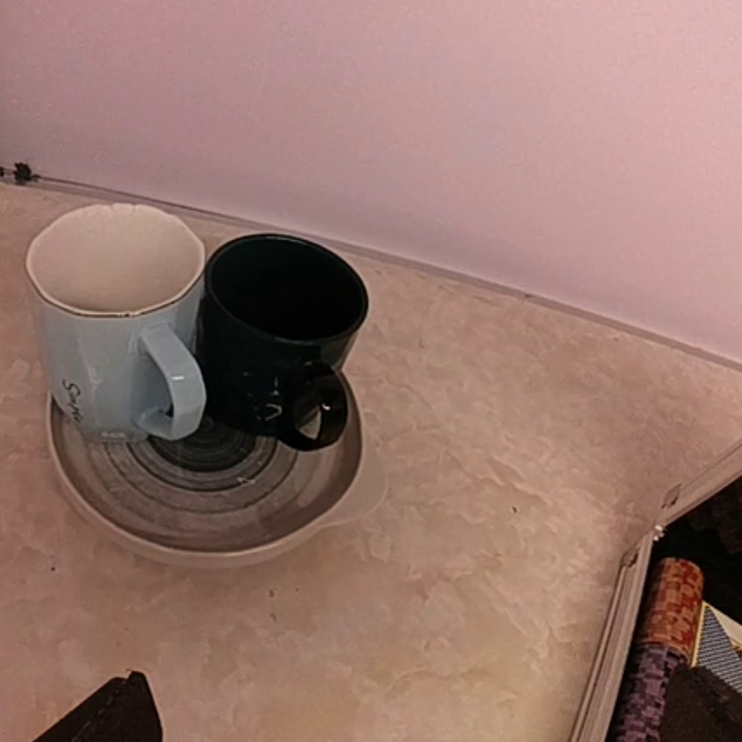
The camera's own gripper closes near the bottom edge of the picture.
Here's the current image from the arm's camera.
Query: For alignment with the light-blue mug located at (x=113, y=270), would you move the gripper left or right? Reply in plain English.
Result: It's left for the light-blue mug located at (x=113, y=270).
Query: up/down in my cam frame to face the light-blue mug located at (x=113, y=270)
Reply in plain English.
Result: Up in the wrist-cam view.
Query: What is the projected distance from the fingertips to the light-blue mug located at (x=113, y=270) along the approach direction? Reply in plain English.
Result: Around 221 mm to go.
